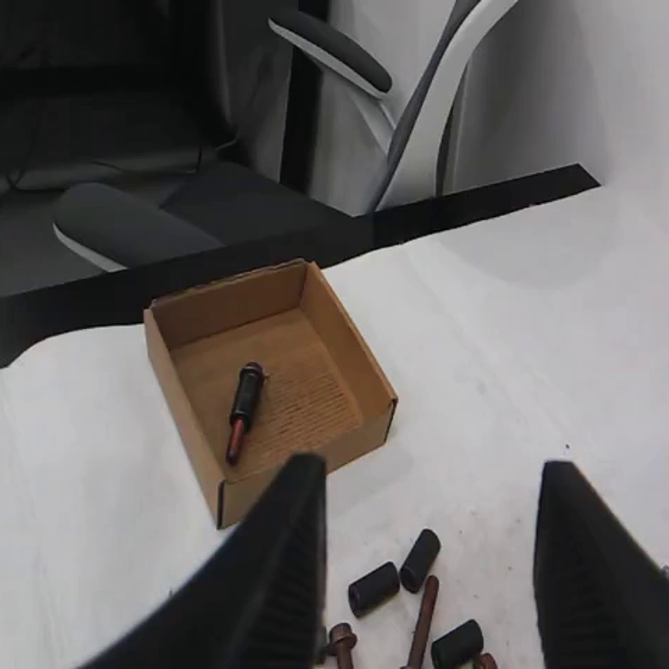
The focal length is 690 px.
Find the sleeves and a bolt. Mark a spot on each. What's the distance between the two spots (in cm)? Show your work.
Sleeves: pixel (374, 590), depth ≈ 37.8 cm
Bolt: pixel (424, 625), depth ≈ 37.1 cm
Offset across the image ≈ 3.2 cm
Depth offset = 37.8 − 37.1 = 0.7 cm
Total distance = √(offset across the image² + depth offset²) = √(3.2² + 0.7²) = 3.3 cm
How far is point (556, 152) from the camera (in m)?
0.884
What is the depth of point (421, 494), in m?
0.445
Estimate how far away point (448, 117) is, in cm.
72.8
